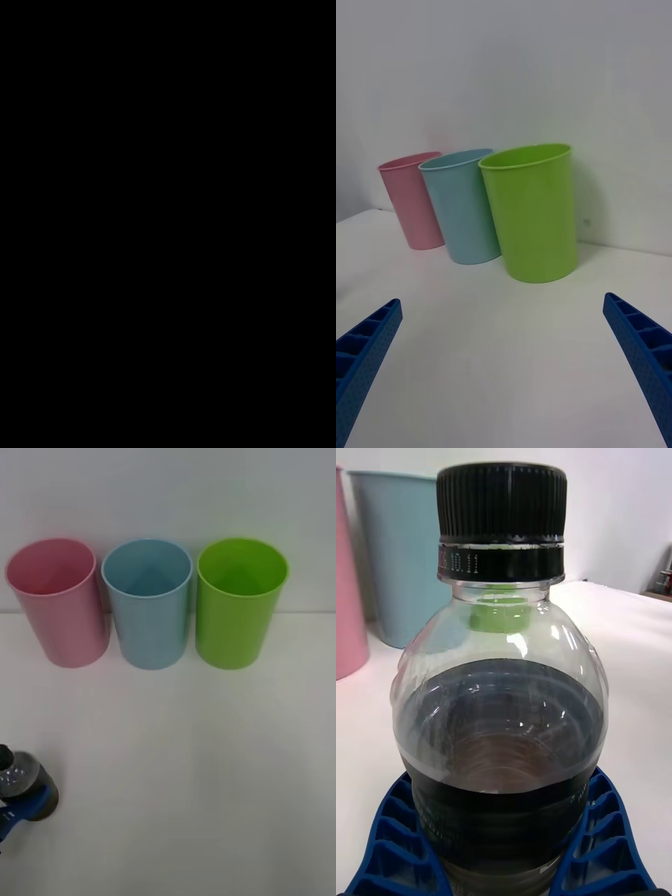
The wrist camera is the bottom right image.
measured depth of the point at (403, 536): 33.7 cm.
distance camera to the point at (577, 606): 68.6 cm.
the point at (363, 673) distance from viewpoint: 36.0 cm.
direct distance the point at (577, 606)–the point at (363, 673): 52.1 cm.
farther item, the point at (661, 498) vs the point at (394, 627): The point at (661, 498).
